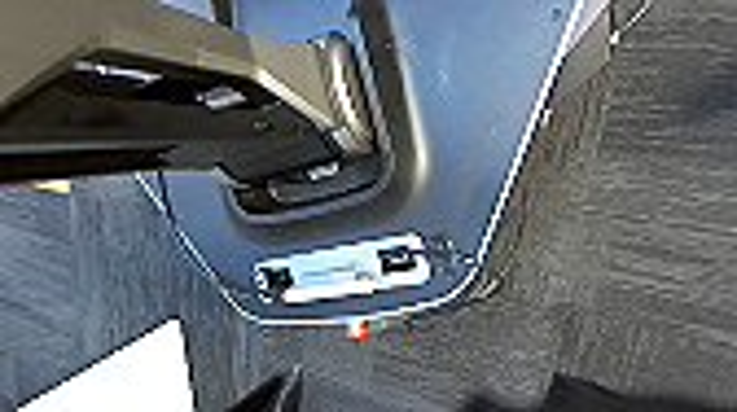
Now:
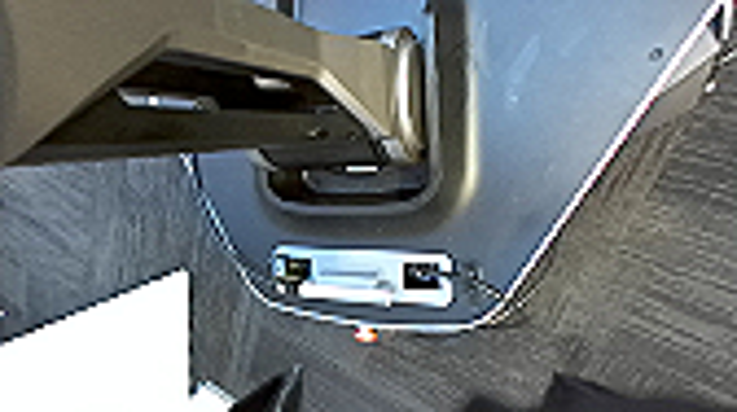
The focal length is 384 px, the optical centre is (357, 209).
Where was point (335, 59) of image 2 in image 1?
[269, 58]
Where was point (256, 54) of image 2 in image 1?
[192, 55]
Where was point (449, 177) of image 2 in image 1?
[402, 160]
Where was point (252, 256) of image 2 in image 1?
[234, 278]
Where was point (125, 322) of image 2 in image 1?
[120, 381]
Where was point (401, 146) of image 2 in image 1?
[350, 136]
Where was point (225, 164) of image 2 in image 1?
[195, 192]
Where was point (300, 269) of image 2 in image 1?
[283, 280]
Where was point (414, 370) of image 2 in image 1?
[421, 373]
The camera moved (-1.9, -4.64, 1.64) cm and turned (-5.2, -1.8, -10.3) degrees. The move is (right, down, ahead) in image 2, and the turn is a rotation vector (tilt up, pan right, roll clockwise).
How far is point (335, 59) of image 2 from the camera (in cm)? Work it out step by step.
Same point in image 1: (269, 58)
Lens distortion: small
Corrected for the turn = (269, 58) rotated by (5.2, 1.8, 10.3) degrees = (311, 4)
Shift in y = 4 - 59 = -55 px
Pixels from centre = 4 - 209 = -205 px
Depth = (focal length × move down - pixels from centre × move ahead) / shift = (384 × (-4.64) - (-205) × 1.64) / (-55) = (-1781.76 - (-336.2)) / (-55) = -1445.56 / (-55) = 26.3 cm
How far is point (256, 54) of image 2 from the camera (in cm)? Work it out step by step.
Same point in image 1: (192, 55)
Lens distortion: small
Corrected for the turn = (192, 55) rotated by (5.2, 1.8, 10.3) degrees = (233, -12)
Shift in y = -12 - 54 = -66 px
Pixels from centre = -12 - 209 = -221 px
Depth = (focal length × move down - pixels from centre × move ahead) / shift = (384 × (-4.64) - (-221) × 1.64) / (-66) = (-1781.76 - (-362.44)) / (-66) = -1419.32 / (-66) = 21.5 cm
